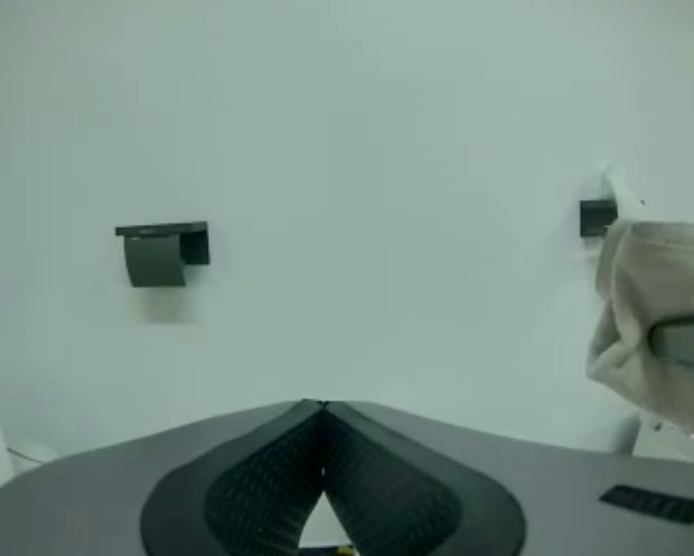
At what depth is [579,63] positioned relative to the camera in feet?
2.339

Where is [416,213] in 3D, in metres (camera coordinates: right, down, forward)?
(0.171, -0.155, 0.746)

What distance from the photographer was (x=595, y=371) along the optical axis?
8.29 inches

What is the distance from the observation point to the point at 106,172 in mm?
653

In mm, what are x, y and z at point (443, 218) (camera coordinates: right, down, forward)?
(241, -147, 755)

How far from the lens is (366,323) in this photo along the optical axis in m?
0.779

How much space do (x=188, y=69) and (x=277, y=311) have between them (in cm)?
66.4

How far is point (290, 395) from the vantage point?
2.600ft

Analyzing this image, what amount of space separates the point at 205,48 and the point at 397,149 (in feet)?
1.847

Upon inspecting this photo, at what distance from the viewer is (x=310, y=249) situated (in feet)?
2.420

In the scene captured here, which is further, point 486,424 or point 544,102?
point 486,424

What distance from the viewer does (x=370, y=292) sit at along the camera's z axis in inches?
30.22

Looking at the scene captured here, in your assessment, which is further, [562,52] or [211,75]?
[562,52]

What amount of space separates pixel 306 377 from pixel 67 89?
1065mm

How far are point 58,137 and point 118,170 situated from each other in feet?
0.825

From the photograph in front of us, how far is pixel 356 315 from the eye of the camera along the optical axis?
77.3cm

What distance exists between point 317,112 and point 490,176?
18.57 inches

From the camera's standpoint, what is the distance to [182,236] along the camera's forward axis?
664 mm

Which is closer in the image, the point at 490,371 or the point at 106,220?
the point at 106,220

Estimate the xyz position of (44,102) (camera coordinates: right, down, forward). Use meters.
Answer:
(-0.892, -0.499, 0.587)

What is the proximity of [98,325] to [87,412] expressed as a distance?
0.312 metres
